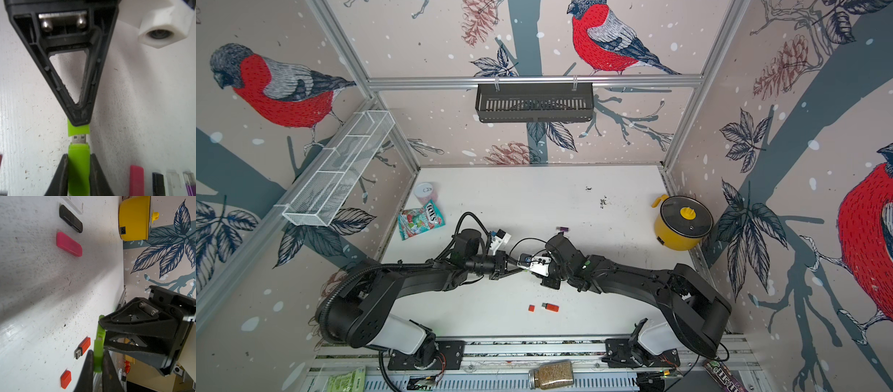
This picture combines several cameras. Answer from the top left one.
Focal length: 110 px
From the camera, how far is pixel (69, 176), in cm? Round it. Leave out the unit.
9
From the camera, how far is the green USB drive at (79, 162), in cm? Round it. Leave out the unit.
9
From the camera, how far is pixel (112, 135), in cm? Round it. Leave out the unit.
19
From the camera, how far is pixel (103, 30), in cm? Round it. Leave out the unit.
7
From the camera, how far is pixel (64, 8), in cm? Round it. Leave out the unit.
6
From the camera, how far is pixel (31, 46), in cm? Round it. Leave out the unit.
6
